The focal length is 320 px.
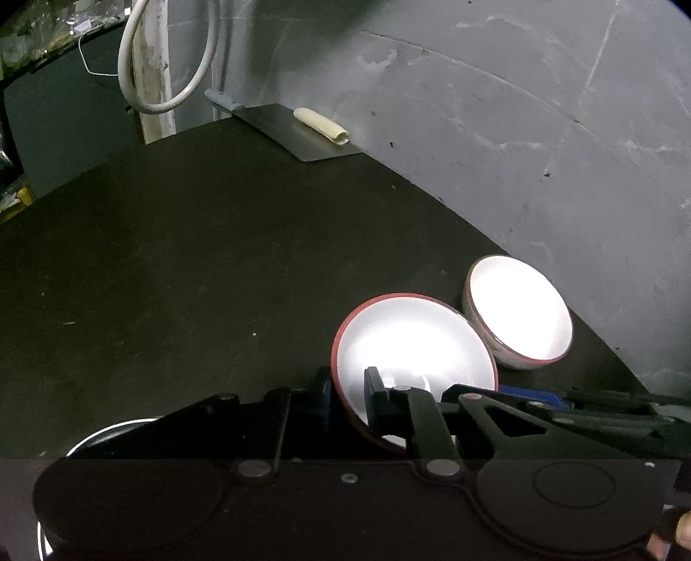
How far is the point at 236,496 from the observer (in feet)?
0.151

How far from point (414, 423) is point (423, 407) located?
0.040ft

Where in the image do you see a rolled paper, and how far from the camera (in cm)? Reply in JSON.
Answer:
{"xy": [321, 125], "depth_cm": 36.1}

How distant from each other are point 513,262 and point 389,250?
0.102 m

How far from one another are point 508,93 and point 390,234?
16.9 cm

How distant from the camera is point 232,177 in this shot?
0.296m

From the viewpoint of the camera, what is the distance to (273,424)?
0.266 feet

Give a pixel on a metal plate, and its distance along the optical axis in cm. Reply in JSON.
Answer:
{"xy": [298, 129], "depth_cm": 36.9}

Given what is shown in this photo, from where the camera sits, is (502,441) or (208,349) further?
(208,349)

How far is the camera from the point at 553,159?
0.214 metres

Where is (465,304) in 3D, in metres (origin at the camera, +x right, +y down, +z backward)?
(0.075, 0.005, -0.201)

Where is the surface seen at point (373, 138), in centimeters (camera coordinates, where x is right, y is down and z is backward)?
(2.8, -18.5, -34.4)

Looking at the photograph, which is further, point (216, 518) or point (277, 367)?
point (277, 367)

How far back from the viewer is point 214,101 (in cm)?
39.7

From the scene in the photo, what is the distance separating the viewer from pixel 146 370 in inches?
6.59

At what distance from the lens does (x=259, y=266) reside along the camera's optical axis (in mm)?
232

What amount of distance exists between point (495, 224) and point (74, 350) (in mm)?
376

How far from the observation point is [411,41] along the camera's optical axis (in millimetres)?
239

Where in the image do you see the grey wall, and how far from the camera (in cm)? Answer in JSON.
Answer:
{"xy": [518, 129], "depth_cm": 22.3}

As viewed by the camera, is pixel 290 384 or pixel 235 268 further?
pixel 235 268
